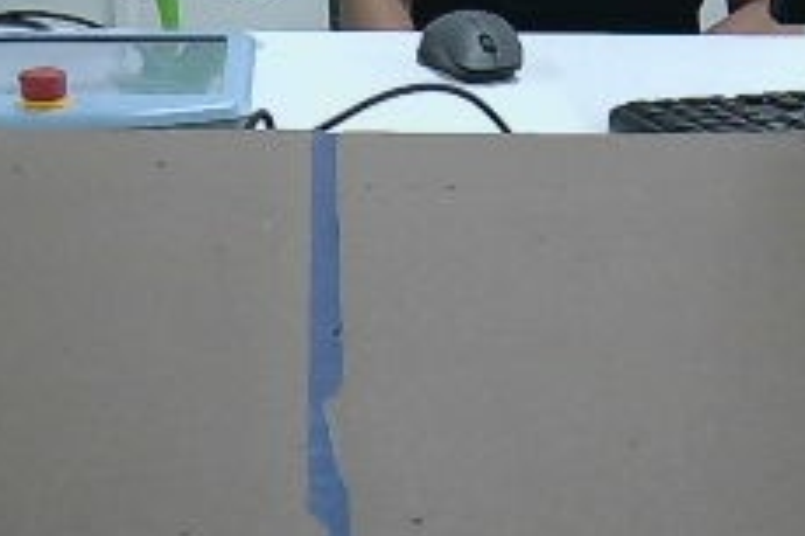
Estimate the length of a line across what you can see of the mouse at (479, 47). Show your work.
Actual size ≈ 7.9 cm
Opposite edges: (418, 47), (519, 47)
Size in pixels = 519 − 418 = 101 px
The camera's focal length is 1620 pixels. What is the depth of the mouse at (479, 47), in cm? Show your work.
Distance = focal length × actual size / size in pixels = 1620 × 7.9 / 101 = 126.7 cm
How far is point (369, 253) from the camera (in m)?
0.553
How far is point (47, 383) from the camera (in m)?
0.452
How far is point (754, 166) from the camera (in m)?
0.661
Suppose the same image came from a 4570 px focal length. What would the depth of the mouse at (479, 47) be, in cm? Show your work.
Distance = focal length × actual size / size in pixels = 4570 × 7.9 / 101 = 357.5 cm
